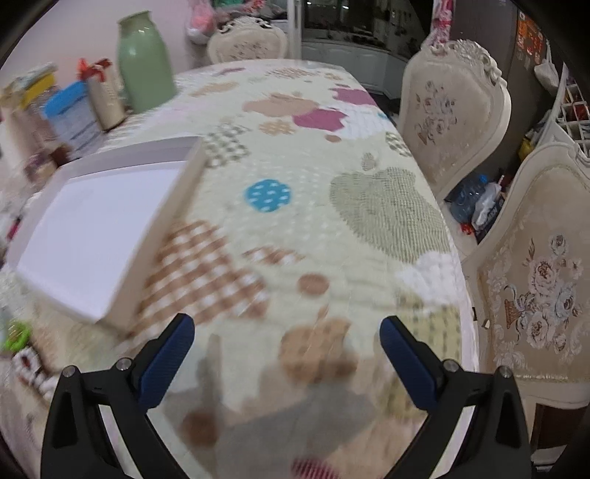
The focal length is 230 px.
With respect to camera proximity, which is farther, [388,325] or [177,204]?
[177,204]

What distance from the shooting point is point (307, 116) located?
0.292m

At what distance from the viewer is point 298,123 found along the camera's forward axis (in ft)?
0.918

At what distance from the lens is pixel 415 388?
66 mm

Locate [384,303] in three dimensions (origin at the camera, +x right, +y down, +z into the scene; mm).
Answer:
(70, 36, 143)

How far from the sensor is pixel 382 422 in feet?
0.328

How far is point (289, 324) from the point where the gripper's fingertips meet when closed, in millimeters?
14

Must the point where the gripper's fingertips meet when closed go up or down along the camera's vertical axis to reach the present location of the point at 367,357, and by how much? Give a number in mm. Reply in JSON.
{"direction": "down", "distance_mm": 30}

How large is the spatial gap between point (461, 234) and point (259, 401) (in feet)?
5.136

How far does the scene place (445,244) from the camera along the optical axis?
16.6 cm

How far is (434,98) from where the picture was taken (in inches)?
17.70

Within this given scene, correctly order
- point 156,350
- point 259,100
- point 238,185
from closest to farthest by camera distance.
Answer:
point 156,350
point 238,185
point 259,100

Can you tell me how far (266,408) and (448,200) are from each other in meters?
1.729

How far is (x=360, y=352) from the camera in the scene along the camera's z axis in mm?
127

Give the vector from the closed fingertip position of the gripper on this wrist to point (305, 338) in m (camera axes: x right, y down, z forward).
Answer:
(0.012, 0.017, 0.005)

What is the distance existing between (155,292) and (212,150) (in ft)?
0.601

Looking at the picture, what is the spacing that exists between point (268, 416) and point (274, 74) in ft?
2.151

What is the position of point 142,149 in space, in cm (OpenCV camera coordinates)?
(-17.9, -13.0, 22.3)

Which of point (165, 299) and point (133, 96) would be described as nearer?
point (165, 299)

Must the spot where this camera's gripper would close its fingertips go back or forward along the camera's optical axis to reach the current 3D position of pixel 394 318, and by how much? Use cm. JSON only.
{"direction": "back", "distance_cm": 3.1}

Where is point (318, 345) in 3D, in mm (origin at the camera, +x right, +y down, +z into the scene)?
(21, 58, 131)

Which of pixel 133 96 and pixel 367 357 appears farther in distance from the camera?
pixel 133 96

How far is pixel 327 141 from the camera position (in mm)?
252

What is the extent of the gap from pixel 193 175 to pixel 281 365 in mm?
187

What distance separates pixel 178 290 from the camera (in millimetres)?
152

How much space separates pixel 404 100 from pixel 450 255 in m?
0.762

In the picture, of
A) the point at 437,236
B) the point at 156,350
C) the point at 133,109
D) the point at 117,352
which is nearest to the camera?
the point at 156,350
